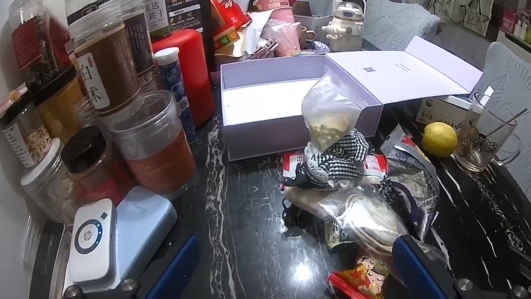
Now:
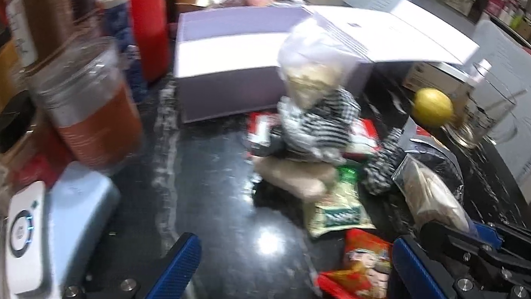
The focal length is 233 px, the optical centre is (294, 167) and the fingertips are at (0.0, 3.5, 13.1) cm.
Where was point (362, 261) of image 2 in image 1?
[364, 263]
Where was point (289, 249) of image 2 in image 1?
[311, 257]
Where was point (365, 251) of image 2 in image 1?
[368, 257]
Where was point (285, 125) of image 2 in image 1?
[308, 164]
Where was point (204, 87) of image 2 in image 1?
[245, 133]
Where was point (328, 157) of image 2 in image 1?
[342, 187]
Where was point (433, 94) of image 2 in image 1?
[438, 127]
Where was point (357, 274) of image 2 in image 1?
[359, 273]
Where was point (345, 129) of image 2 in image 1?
[357, 165]
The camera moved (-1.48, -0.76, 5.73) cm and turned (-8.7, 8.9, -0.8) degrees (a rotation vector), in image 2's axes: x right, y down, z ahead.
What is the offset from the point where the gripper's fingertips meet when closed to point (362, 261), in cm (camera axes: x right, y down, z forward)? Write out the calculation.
Match in image 1: (364, 263)
Lens distortion: large, but it has little effect on this depth
With the camera's turn undone = (364, 263) rotated by (8.7, -8.9, 0.8) degrees = (323, 222)
Parallax in x = 323 - 362 = -39 px
Pixels from centre = 323 - 294 = 29 px
Depth = (focal length * move right - pixels from centre * move ahead) / parallax = (233 * (-1.48) - 29 * 5.73) / (-39) = (-344.84 - 166.17) / (-39) = -511.01 / (-39) = 13.1 cm
Right of the camera ≈ 4.2 cm
Down from the camera ≈ 5.8 cm
Offset = (right, down, depth) - fingertips = (4.2, 5.8, 13.1) - (0.0, 3.5, 13.1) = (4.2, 2.3, 0.0) cm
If I closed now, would that point be between the fingertips? no
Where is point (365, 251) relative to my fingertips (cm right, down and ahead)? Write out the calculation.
Match in image 1: (368, 257)
Lens distortion: large, but it has little effect on this depth
With the camera's turn undone = (368, 257) rotated by (8.7, -8.9, 0.8) degrees = (326, 217)
Parallax in x = 326 - 365 = -39 px
Pixels from centre = 326 - 294 = 32 px
Depth = (focal length * move right - pixels from centre * move ahead) / parallax = (233 * (-1.48) - 32 * 5.73) / (-39) = (-344.84 - 183.36) / (-39) = -528.2 / (-39) = 13.5 cm
Right of the camera ≈ 4.5 cm
Down from the camera ≈ 5.3 cm
Offset = (right, down, depth) - fingertips = (4.5, 5.3, 13.5) - (0.0, 3.5, 13.1) = (4.5, 1.8, 0.4) cm
If I closed now, would that point be between the fingertips? no
